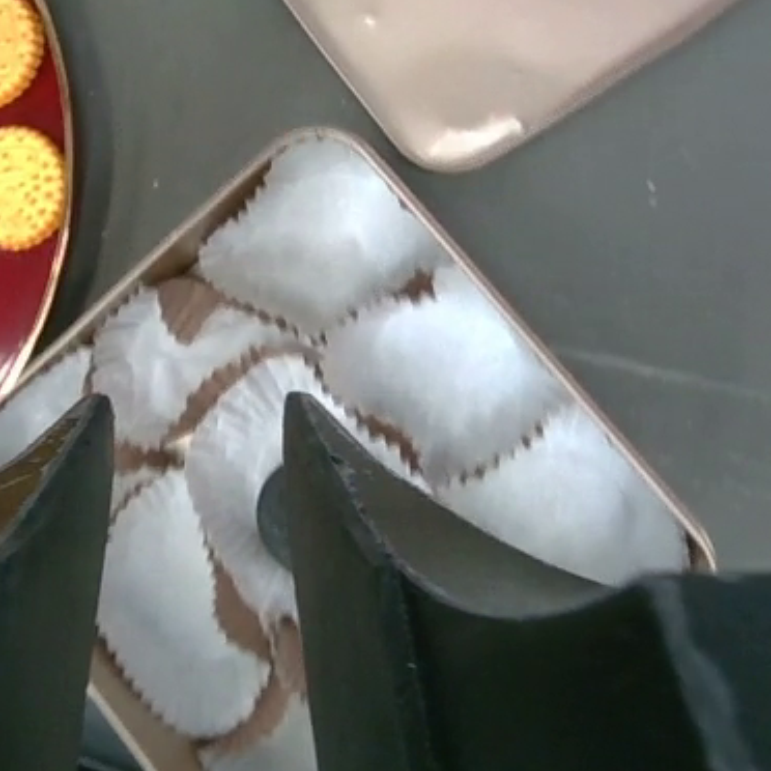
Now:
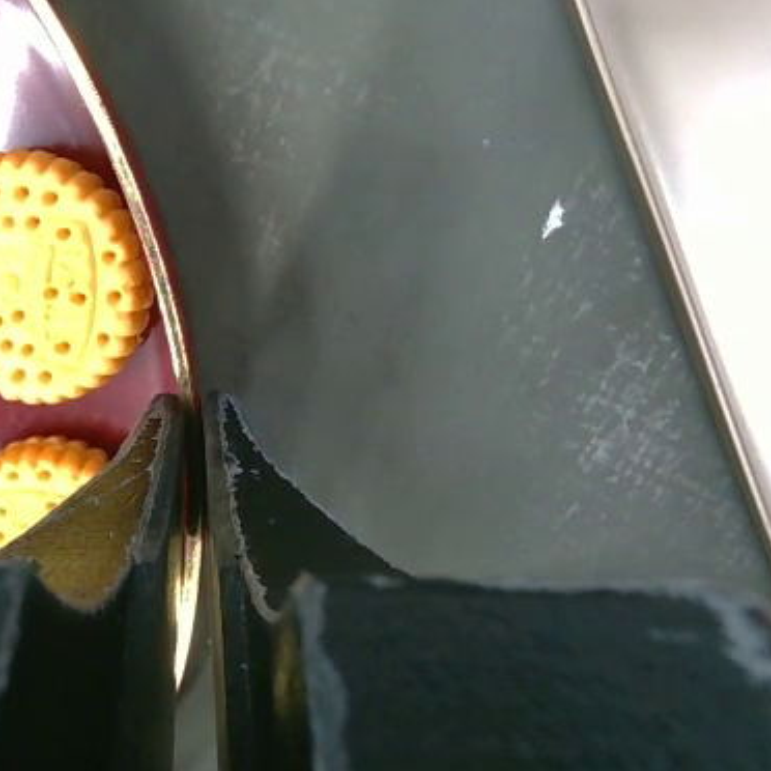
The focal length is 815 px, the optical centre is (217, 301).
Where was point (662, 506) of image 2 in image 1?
[291, 69]
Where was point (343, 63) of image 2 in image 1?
out of view
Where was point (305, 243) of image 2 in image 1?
[111, 0]
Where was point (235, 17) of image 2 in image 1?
out of view
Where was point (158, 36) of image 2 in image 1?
out of view
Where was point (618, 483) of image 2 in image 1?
[270, 65]
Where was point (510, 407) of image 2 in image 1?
[214, 45]
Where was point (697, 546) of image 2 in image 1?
[312, 83]
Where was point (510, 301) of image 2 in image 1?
out of view
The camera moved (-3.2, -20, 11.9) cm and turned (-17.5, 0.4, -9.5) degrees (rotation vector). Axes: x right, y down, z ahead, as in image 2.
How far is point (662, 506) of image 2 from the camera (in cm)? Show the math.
In image 1: (291, 69)
Lens distortion: small
With the camera's turn undone = (291, 69) rotated by (17.5, -0.4, 9.5) degrees = (361, -216)
Disparity in y = -216 - 506 = -722 px
Pixels from centre = -216 - 301 = -517 px
Depth = (focal length * move down - pixels from centre * move ahead) / disparity = (815 * (-20) - (-517) * 11.9) / (-722) = (-16300 - (-6152.3)) / (-722) = -10147.7 / (-722) = 14.1 cm
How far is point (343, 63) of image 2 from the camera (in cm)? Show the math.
In image 1: out of view, so can't triangulate
Depth by eye: about 13.5 cm
